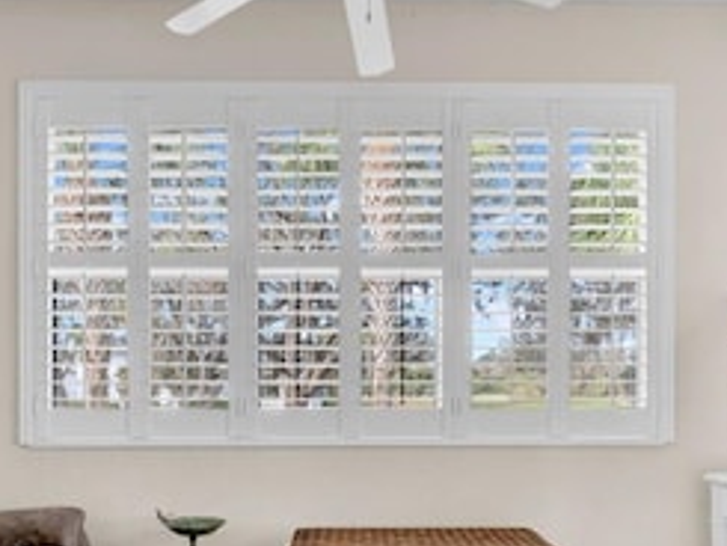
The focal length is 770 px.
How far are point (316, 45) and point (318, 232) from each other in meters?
0.83

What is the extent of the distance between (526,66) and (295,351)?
1.65 metres

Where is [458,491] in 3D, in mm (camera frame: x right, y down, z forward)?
(423, 991, 3344)

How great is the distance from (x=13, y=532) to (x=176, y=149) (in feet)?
5.77

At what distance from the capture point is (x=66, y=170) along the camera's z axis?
3481 mm

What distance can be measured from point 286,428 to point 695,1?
2.65 metres

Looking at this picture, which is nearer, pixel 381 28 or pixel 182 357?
pixel 381 28

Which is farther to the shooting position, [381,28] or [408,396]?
[408,396]

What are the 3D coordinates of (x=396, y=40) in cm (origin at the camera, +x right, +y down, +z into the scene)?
(14, -101, 365)

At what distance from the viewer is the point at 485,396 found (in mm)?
3398

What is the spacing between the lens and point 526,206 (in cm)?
353

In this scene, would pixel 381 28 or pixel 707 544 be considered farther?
pixel 707 544

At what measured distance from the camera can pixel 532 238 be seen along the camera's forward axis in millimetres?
3510

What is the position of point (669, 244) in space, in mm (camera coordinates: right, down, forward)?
(1363, -99, 3529)

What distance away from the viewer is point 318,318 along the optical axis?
134 inches

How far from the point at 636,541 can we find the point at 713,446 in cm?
55

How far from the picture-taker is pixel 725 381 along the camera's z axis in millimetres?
3475

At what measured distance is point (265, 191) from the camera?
11.5 ft

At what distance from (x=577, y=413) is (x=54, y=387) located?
234cm

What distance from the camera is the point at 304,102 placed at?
11.6ft

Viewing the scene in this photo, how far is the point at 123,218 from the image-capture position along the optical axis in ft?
11.3
